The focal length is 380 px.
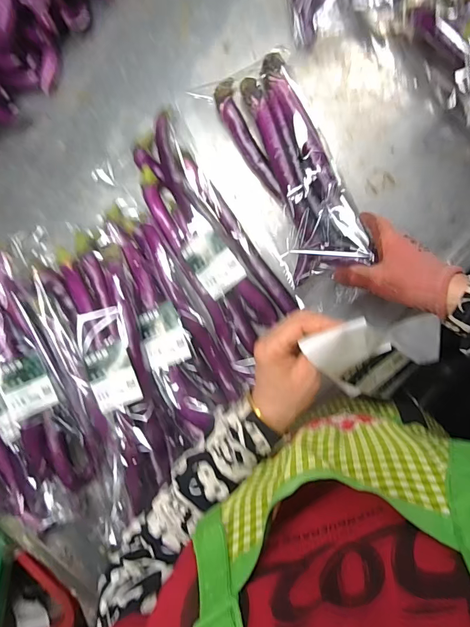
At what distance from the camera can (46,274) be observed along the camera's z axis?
533 millimetres

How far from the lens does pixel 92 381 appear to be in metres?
0.49

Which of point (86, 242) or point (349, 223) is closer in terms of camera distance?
point (349, 223)

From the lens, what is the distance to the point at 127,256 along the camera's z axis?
0.55 metres

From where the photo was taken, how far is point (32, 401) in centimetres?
53.5

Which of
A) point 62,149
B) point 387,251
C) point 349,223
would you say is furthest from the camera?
point 62,149

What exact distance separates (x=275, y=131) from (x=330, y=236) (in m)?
0.17

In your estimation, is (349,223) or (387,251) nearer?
(387,251)

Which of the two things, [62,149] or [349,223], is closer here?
[349,223]

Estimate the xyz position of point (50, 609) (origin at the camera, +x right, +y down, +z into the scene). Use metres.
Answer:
(-0.369, 0.593, 0.759)

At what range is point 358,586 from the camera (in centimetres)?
21.2

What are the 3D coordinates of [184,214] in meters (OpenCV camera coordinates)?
(-0.069, -0.134, 0.515)

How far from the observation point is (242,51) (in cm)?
54.4

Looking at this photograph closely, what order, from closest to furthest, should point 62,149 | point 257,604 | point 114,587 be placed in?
point 257,604 < point 114,587 < point 62,149

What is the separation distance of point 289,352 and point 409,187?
1.097ft

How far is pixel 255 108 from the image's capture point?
19.92 inches

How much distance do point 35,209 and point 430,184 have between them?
585mm

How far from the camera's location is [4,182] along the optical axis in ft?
1.96

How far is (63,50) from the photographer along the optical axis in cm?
57.1

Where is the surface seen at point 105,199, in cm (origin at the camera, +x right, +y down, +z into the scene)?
(-19.8, -17.5, 58.0)

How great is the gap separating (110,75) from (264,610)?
666 mm

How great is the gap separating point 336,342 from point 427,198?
0.32 m

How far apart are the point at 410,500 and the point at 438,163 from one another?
460mm
